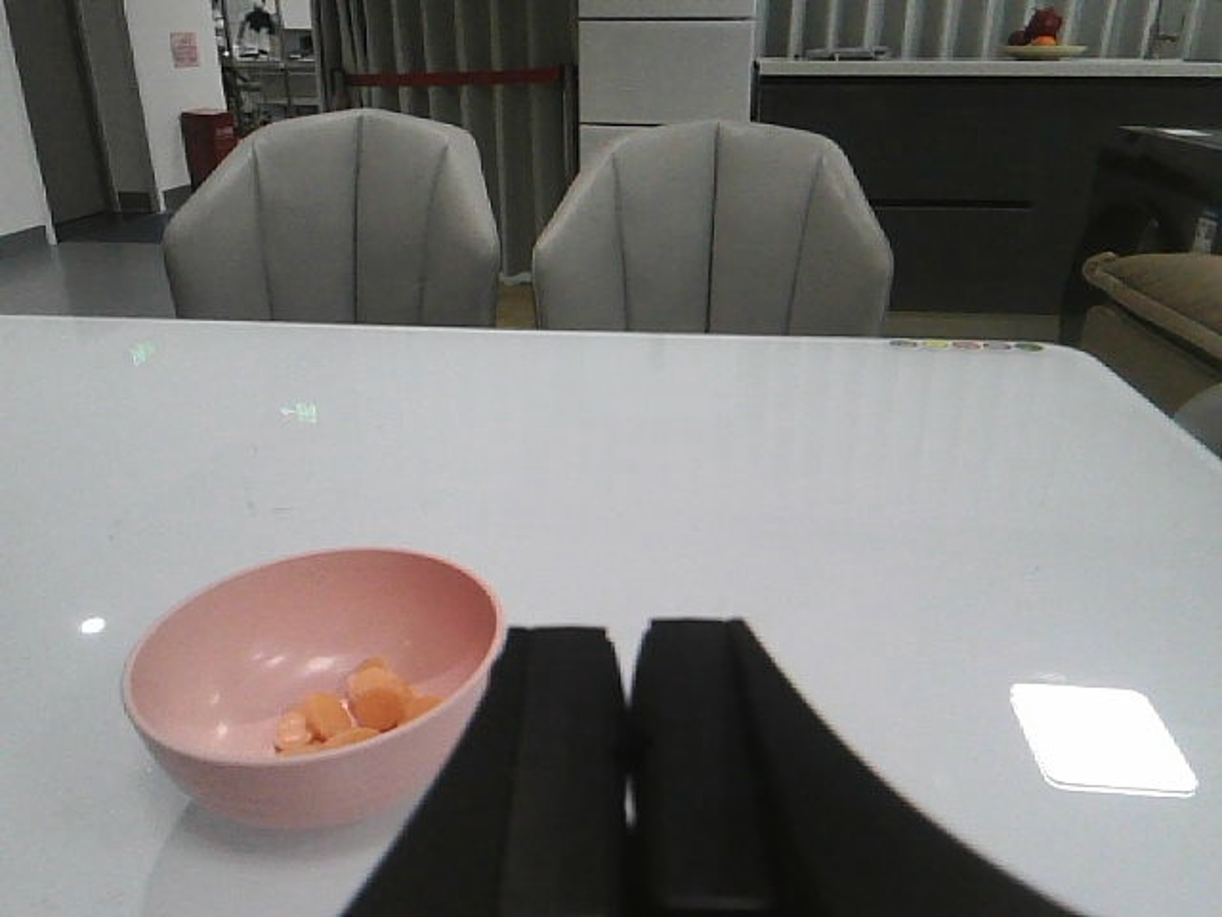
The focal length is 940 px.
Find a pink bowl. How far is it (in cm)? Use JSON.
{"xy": [273, 635], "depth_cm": 39.6}
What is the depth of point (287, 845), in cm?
33.4
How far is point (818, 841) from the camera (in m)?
0.074
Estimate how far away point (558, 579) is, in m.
0.501
